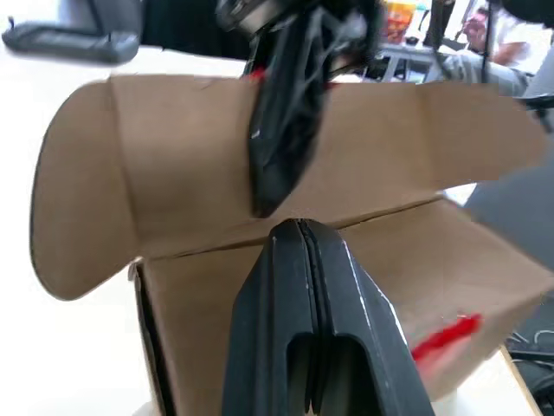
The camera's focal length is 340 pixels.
Relative to the camera, is the spot at pixel (303, 244) nearer than the spot at pixel (398, 189)?
Options: Yes | No
Yes
Relative to the camera, is the spot at pixel (538, 142) nearer than the spot at pixel (291, 244)?
Options: No | Yes
No
Relative to the camera, is the spot at pixel (331, 94) nearer than the spot at pixel (215, 152)?
Options: Yes | No
No
Guess how far the spot at pixel (334, 21) is from the lens.
Options: 0.130m | 0.206m
0.130m
Between the spot at pixel (331, 94) and the spot at pixel (334, 21), how far is it?
Options: 0.044m | 0.027m
0.027m
